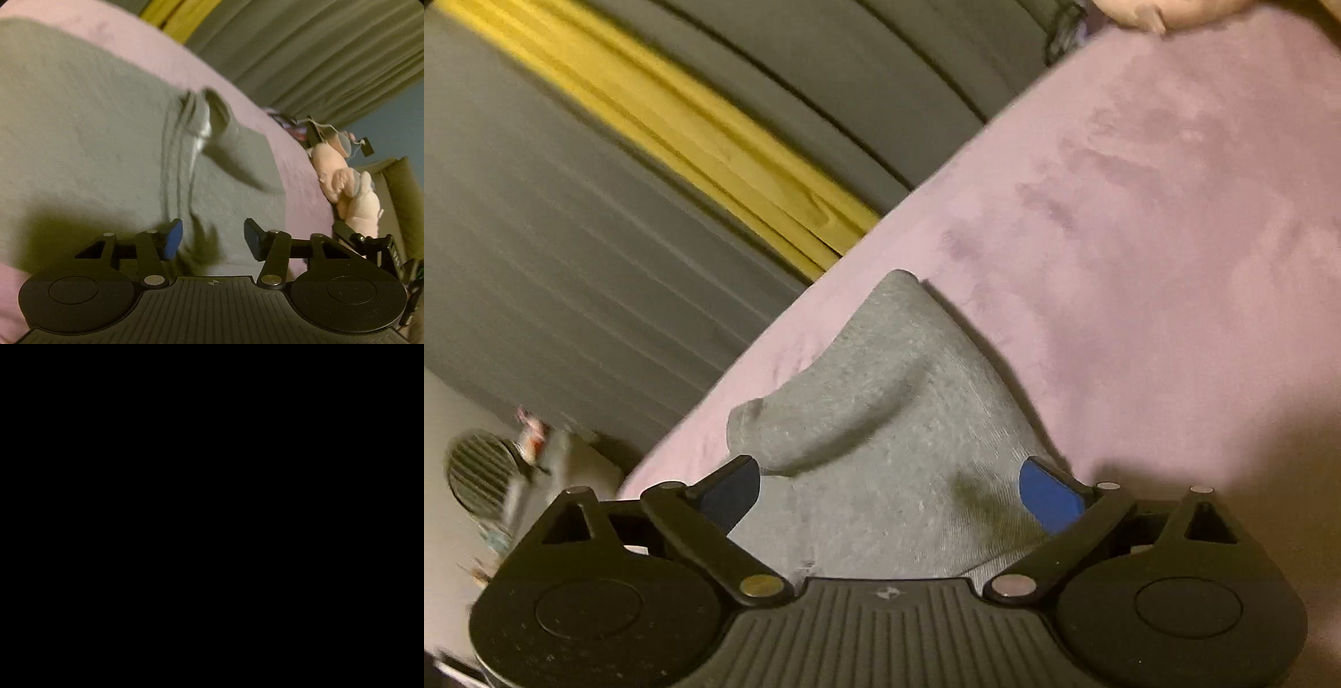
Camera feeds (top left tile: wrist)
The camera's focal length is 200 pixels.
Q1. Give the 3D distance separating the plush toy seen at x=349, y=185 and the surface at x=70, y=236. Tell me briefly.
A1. It comes to 79.6 cm.

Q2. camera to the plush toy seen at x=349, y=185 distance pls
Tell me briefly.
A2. Looks like 62.0 cm.

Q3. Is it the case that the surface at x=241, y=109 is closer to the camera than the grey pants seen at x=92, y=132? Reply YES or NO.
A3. NO

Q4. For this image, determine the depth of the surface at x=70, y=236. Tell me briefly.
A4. About 11.5 cm.

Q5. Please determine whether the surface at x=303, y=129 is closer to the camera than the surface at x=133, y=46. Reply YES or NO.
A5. NO

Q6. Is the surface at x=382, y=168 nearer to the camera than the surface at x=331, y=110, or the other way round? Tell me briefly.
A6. Looks like the surface at x=382, y=168.

